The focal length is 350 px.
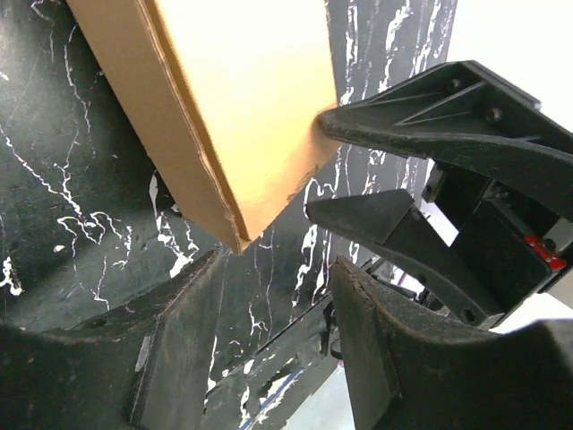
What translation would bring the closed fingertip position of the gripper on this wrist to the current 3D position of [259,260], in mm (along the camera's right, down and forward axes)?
(-14, 13, 110)

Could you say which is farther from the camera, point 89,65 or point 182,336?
point 89,65

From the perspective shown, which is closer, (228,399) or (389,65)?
(228,399)

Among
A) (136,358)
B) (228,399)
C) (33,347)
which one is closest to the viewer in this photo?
(33,347)

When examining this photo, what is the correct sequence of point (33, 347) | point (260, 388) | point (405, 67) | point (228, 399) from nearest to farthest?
point (33, 347)
point (228, 399)
point (260, 388)
point (405, 67)

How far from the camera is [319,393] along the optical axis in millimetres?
434

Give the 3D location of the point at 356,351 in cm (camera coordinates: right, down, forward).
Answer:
(2.2, 3.8, 9.9)

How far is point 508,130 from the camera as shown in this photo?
0.16 metres

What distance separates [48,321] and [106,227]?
0.04m

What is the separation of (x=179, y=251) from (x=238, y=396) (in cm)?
15.7

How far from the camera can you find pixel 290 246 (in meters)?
0.29

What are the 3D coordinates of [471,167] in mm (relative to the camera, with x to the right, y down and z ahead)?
(83, -22, 152)

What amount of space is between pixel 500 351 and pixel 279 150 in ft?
0.42

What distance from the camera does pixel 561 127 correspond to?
13.8cm

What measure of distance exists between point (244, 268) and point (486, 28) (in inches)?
22.14

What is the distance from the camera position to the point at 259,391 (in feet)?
1.02

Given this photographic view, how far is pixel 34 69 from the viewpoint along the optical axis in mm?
121

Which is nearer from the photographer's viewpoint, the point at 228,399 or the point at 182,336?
the point at 182,336

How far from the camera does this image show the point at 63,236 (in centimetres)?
14.2

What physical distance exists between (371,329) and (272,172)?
92 millimetres

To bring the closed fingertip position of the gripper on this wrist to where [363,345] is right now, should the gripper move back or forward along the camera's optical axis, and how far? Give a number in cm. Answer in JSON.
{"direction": "back", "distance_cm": 5.9}

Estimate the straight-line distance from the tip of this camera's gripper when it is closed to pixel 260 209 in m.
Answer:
0.03

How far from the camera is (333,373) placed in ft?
1.50

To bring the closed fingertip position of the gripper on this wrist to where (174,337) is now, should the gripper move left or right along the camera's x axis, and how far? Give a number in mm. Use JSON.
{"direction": "left", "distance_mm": 23}

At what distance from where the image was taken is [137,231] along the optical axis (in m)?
0.17

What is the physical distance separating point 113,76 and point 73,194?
5.0 centimetres

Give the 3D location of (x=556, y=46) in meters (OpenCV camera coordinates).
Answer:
(0.399, -0.247, 0.501)
